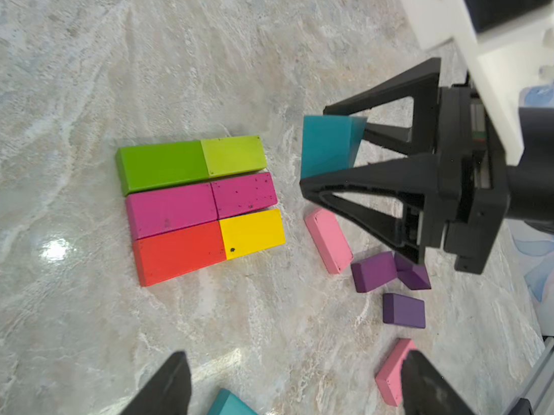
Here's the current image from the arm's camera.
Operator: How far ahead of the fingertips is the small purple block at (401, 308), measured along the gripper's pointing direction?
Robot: 20.9 centimeters.
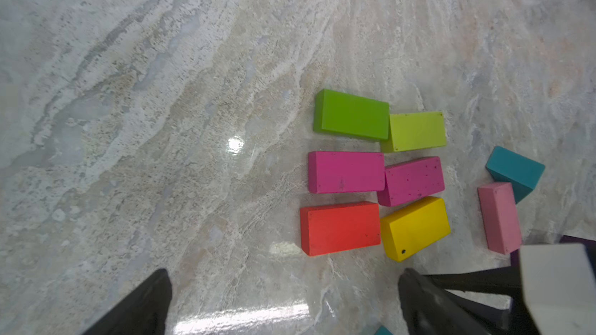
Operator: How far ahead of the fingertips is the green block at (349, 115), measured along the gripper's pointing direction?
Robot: 11.1 centimeters.
